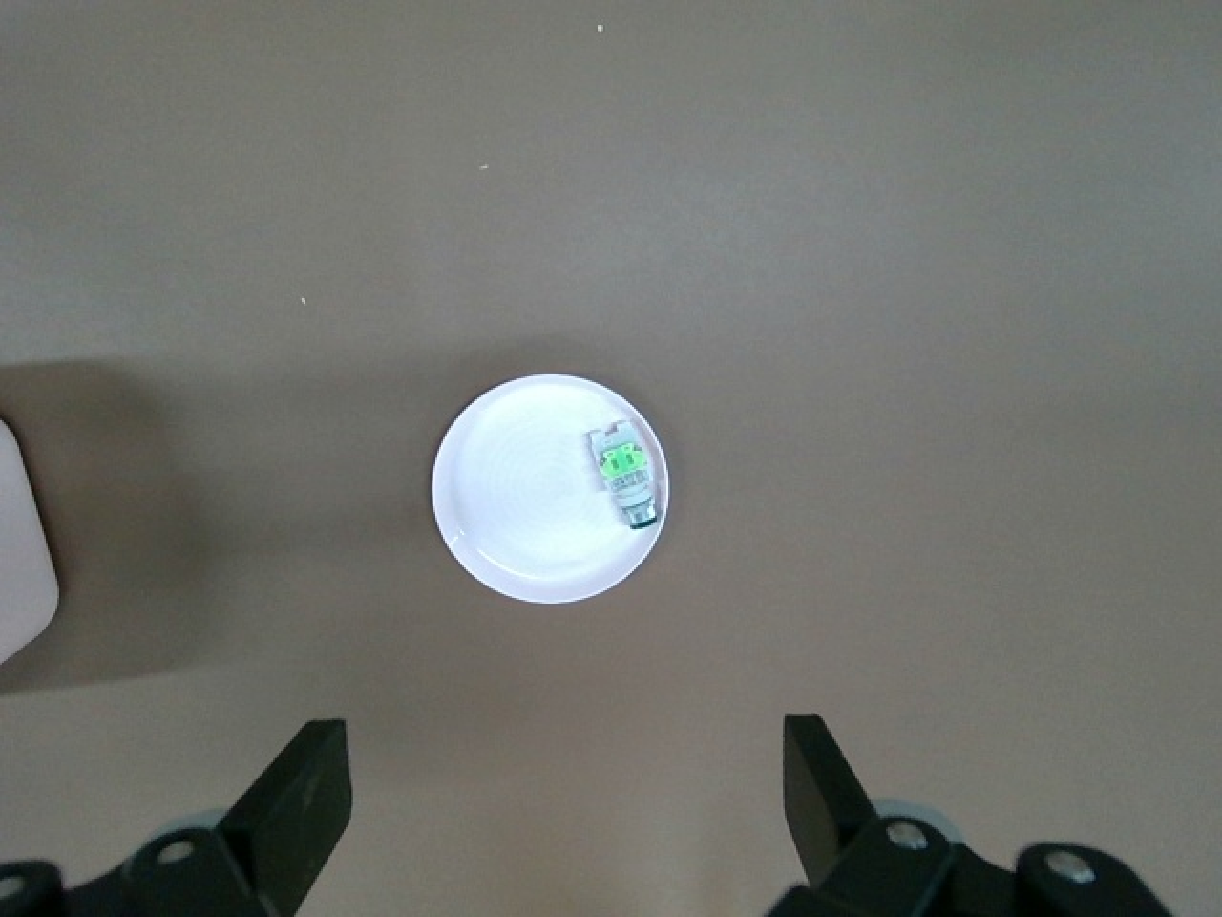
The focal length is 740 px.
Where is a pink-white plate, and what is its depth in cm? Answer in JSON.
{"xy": [516, 526], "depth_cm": 59.3}
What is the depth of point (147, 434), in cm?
56.1
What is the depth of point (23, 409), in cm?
55.1
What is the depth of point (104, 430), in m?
0.558
